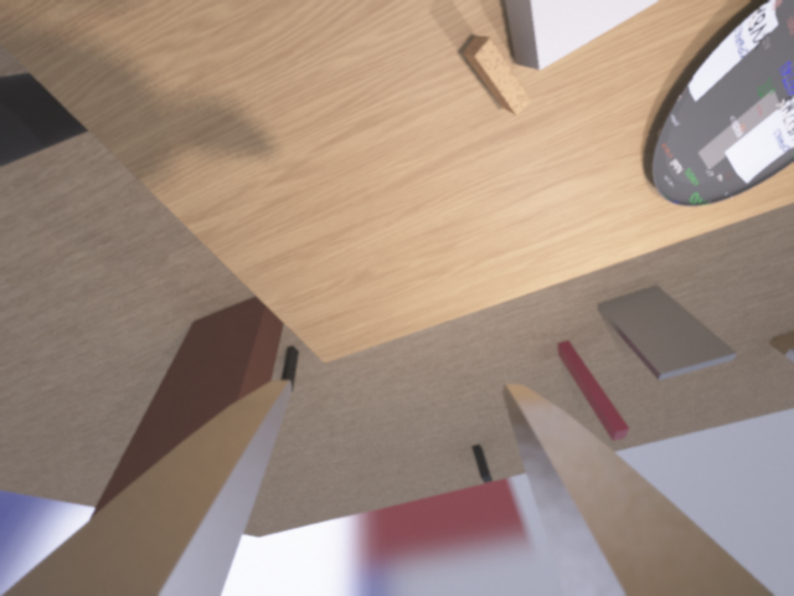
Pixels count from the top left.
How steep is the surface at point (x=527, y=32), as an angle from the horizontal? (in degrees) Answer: 90 deg
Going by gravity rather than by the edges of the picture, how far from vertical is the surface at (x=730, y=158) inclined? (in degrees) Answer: 90 deg
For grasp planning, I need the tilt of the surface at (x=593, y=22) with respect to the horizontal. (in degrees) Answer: 0 deg
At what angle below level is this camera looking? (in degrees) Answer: 47 deg
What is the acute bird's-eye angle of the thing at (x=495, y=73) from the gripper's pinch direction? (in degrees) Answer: 42 deg
